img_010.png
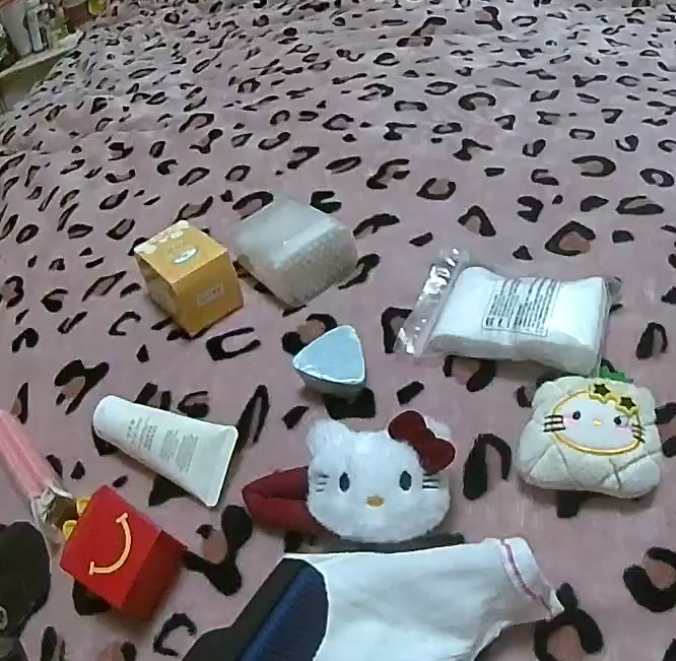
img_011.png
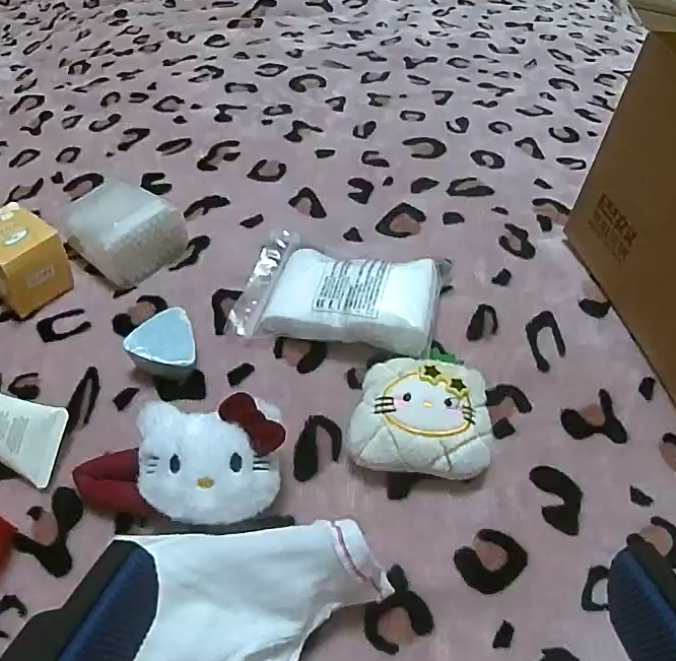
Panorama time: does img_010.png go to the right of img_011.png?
no

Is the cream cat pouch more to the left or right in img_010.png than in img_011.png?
right

